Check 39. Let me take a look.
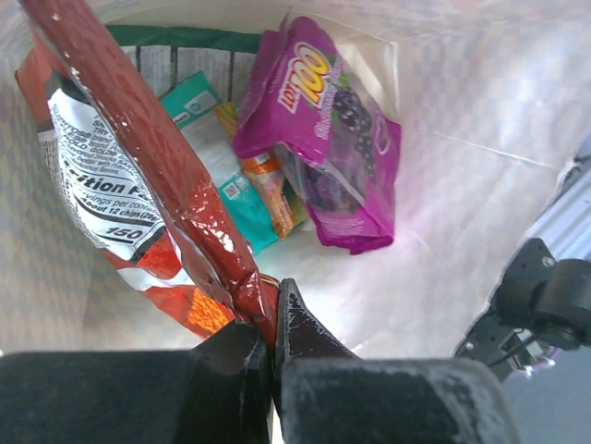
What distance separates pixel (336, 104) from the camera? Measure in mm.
about 258mm
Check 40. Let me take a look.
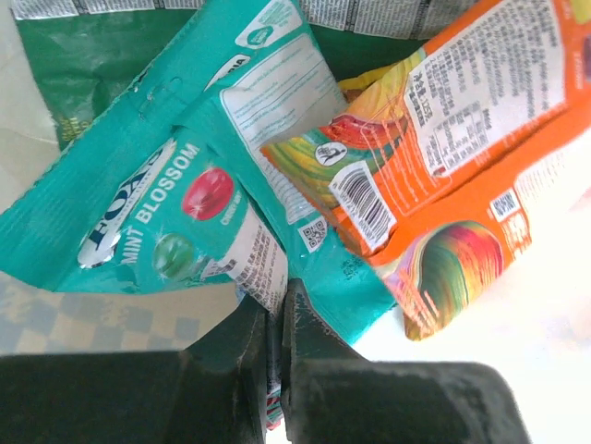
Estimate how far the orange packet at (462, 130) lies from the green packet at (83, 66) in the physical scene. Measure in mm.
about 156mm
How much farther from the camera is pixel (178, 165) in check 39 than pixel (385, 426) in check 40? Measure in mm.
54mm
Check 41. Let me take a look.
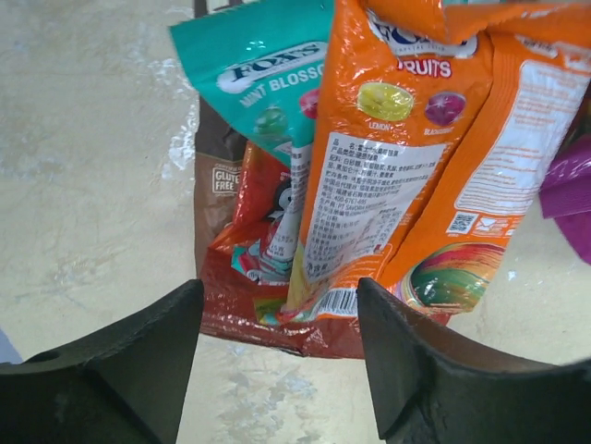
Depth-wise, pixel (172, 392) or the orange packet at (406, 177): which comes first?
pixel (172, 392)
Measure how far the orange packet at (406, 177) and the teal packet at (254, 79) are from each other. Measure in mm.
about 64mm
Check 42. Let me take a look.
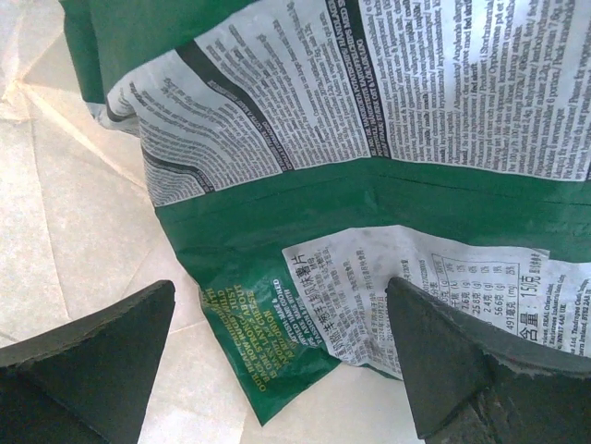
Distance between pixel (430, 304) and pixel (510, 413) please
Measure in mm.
about 46mm
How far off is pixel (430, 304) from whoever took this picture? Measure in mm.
about 109mm
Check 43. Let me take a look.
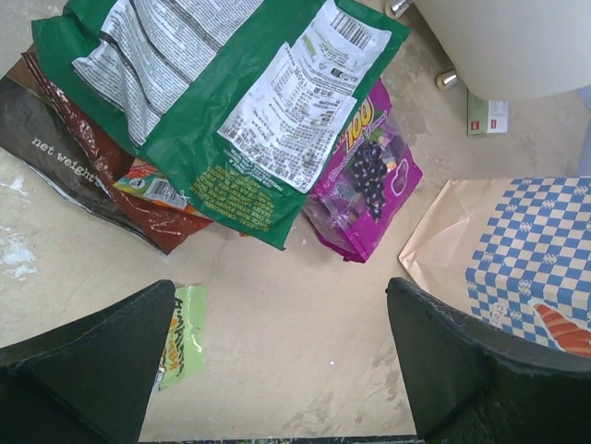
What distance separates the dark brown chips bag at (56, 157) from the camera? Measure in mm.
about 263mm
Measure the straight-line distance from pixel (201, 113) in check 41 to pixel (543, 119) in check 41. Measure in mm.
about 166mm
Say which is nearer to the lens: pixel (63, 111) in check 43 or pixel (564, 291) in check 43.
pixel (63, 111) in check 43
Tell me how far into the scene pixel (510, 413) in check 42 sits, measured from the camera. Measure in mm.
about 65mm
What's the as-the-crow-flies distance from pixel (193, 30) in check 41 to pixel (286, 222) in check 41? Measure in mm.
about 81mm
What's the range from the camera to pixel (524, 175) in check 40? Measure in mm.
about 154mm
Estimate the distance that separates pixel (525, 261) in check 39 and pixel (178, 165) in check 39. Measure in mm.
about 523mm
